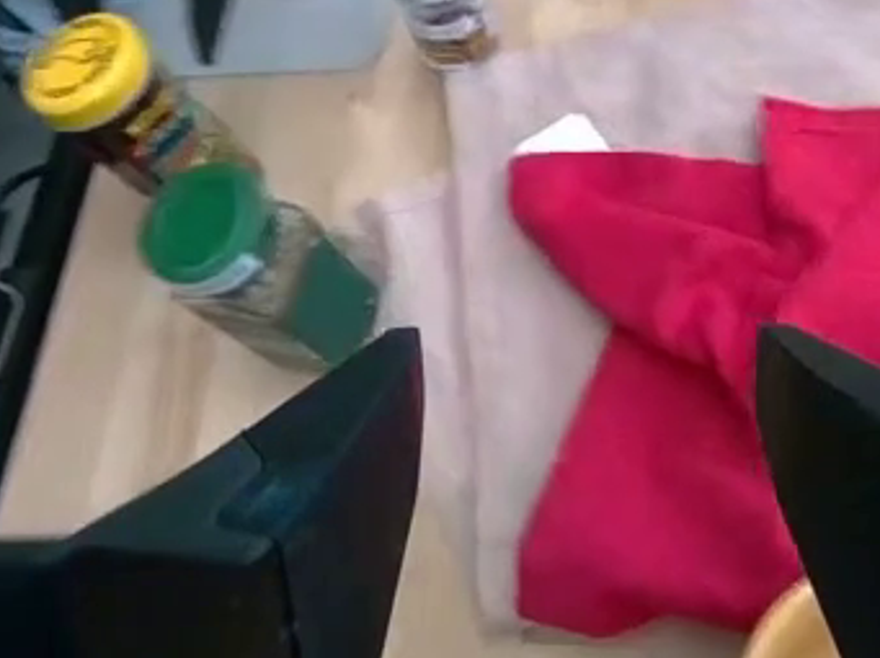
(1) Which side edge of the image, right or left, would the green-lidded jar near column 246, row 259 reach first if pushed sideways along the shortest route out?
Solution: left
(2) If a wipe transition reveals the image starting from the left edge, is the gripper revealed before or after the yellow-lidded jar near column 99, row 91?
Solution: after
(3) Suppose the yellow-lidded jar near column 99, row 91 gets carried past the green-lidded jar near column 246, row 259 to its far side. Would it go left or right across the image?
Solution: right
(4) If the gripper ignored the item closer to the image's top edge, which of the green-lidded jar near column 246, row 259 or the yellow-lidded jar near column 99, row 91 would it pick?
Solution: the green-lidded jar
(5) Which has less clearance from the photo's bottom edge, the yellow-lidded jar near column 99, row 91 or the green-lidded jar near column 246, row 259?
Solution: the green-lidded jar
